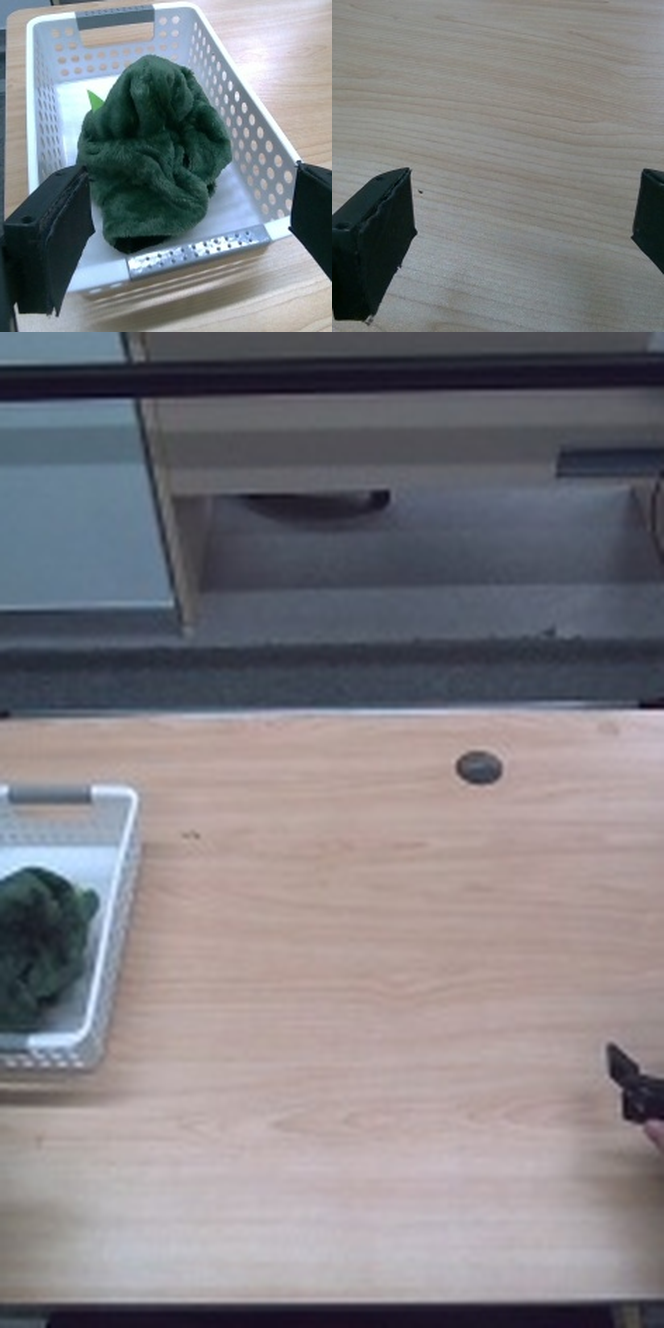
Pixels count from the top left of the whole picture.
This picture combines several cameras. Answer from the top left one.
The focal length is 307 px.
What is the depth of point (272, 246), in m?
0.246
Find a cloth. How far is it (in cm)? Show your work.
Pixel: (151, 158)
Endpoints: (123, 71), (183, 232)
Size in the image = √((183 - 123)² + (232 - 71)²) = 172 px
Physical size ≈ 11.7 cm
Distance from the camera = focal length × physical size / size in the image = 307 × 11.7 / 172 = 20.9 cm
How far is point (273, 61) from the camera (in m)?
0.391
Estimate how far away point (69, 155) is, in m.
0.290
